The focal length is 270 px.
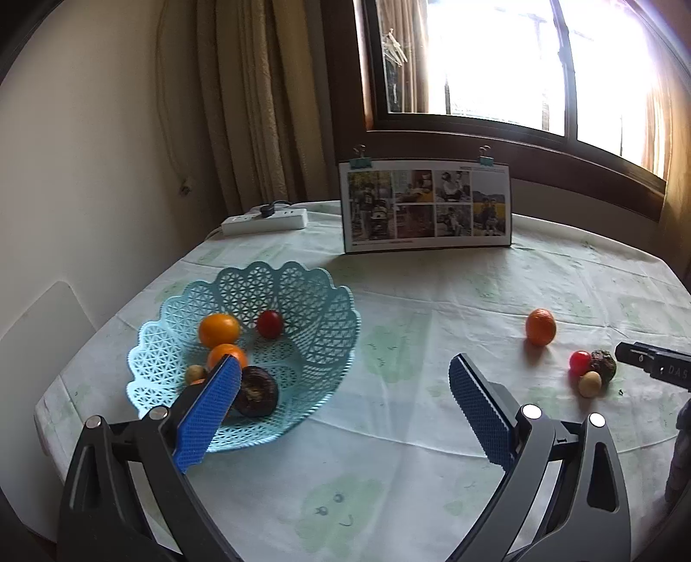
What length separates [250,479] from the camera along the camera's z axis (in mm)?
147

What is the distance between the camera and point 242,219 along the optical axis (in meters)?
0.53

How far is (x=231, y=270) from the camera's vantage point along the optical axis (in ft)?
0.95

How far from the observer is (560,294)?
0.28 m

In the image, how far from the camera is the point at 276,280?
292 mm

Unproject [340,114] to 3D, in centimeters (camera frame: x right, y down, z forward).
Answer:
(-0.7, -54.3, 73.4)

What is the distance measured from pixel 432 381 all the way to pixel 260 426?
0.483 feet

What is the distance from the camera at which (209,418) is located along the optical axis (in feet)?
0.25

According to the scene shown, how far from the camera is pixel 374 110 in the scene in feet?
2.52

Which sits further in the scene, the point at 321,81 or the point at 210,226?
the point at 210,226

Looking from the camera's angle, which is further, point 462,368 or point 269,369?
point 269,369

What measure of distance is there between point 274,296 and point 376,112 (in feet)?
2.64

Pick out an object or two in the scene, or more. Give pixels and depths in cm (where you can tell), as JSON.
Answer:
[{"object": "basket", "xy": [310, 328], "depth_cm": 26.1}, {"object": "white power strip", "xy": [265, 220], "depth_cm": 51.1}, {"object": "small beige fruit", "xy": [589, 383]}, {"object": "cherry tomato", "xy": [270, 324], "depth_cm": 26.0}, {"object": "small tan fruit", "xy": [195, 373], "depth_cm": 20.1}, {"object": "clipped photo card", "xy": [426, 205], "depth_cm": 38.7}]

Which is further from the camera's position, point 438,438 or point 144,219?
point 144,219

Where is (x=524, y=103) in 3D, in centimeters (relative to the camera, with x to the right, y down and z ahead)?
(66.6, -66.0, 63.5)

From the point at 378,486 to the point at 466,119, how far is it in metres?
0.96

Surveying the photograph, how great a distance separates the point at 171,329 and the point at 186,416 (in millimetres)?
220

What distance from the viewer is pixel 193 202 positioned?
0.74 m
